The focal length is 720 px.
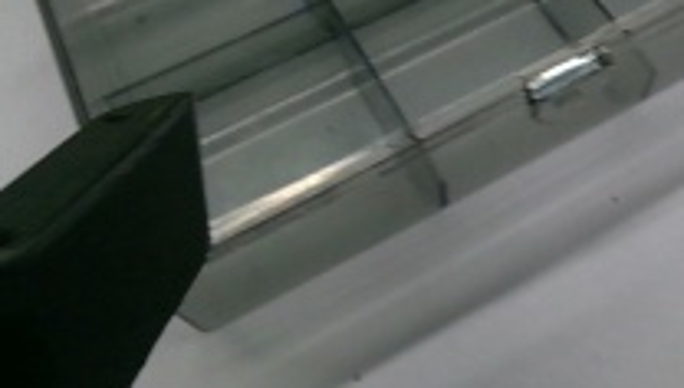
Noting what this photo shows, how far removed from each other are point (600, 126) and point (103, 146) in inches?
5.54

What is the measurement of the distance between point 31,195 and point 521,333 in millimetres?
122

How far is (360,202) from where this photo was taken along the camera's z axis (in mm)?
159

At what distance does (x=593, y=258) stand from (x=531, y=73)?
53mm

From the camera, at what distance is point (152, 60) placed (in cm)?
22.1

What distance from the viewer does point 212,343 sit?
18.1 cm

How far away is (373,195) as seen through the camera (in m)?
0.159

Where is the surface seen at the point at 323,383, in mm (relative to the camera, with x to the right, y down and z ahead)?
(-3, 43, 173)

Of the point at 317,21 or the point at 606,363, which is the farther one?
the point at 317,21

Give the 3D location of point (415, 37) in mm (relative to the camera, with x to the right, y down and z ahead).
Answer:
(22, -46, 209)

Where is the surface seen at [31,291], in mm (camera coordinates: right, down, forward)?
(-26, 8, 68)

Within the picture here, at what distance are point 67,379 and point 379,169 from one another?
0.087 m

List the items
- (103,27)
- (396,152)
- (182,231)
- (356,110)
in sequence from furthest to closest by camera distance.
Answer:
1. (103,27)
2. (356,110)
3. (396,152)
4. (182,231)

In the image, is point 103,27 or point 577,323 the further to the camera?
point 103,27

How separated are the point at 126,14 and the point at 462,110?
0.129 metres

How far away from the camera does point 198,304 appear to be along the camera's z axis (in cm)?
16.5

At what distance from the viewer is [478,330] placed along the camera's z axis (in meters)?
0.171

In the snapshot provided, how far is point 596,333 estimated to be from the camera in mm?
165

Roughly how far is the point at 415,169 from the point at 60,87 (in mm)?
120

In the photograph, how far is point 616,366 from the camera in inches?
6.33

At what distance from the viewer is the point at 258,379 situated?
0.176 m

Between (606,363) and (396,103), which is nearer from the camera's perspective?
(606,363)

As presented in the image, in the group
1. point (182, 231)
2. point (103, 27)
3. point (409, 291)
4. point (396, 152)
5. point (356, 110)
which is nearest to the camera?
point (182, 231)
